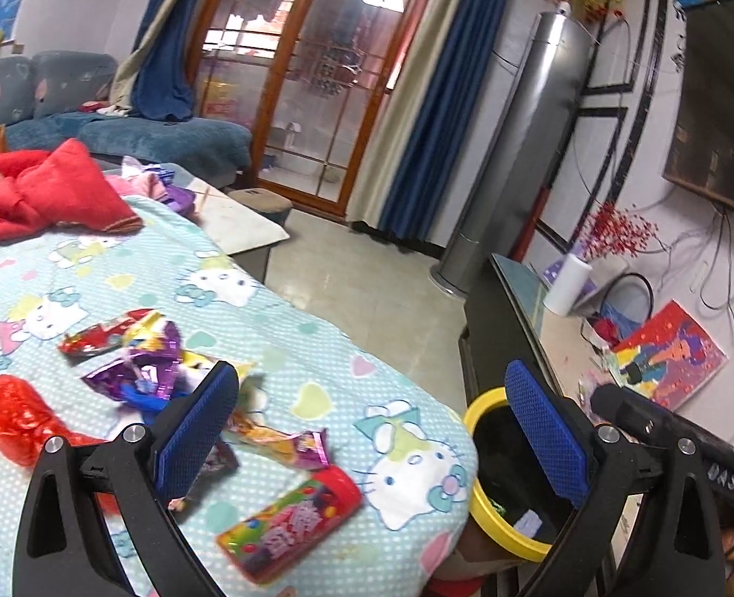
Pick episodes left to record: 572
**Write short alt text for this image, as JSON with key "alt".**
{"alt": "Gripper over a table in a living room, with a sofa, curtains and a glass door behind"}

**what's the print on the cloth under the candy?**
cartoon cats and hearts on a light dotted background

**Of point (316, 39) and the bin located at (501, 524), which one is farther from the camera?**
point (316, 39)

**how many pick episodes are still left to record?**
There are 572 pick episodes left to record.

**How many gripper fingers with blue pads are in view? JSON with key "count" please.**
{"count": 2}

